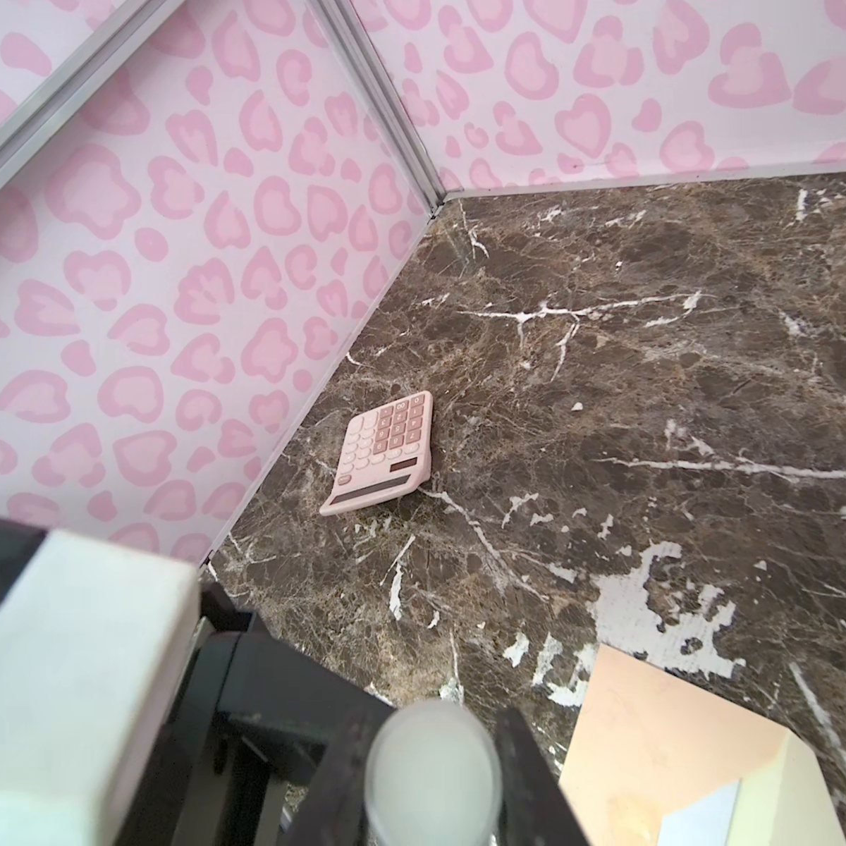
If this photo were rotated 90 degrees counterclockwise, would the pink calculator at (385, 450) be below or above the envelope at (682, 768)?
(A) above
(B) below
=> (B) below
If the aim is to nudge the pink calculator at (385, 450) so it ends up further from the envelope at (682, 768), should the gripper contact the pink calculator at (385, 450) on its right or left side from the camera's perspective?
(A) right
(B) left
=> (A) right
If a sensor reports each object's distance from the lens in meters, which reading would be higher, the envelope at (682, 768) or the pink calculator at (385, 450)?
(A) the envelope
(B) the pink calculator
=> (B) the pink calculator
